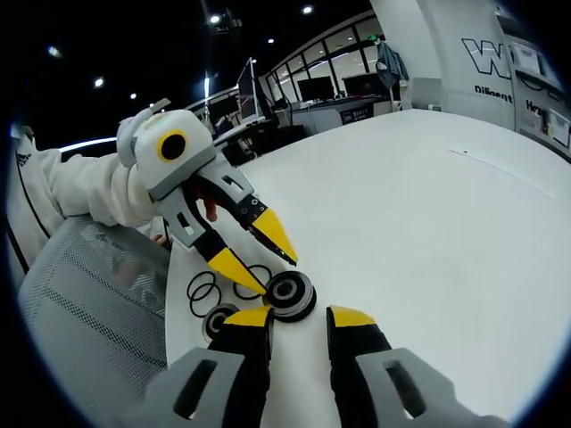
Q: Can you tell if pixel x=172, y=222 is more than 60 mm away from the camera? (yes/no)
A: Yes.
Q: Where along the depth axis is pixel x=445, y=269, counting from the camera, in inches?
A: 4.7 in.
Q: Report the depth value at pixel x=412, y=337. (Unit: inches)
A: 3.6 in.
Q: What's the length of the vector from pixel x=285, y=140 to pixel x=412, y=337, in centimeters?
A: 226.6 cm.
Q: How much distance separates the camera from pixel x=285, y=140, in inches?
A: 83.0 in.
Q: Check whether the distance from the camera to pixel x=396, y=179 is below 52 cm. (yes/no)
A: Yes.
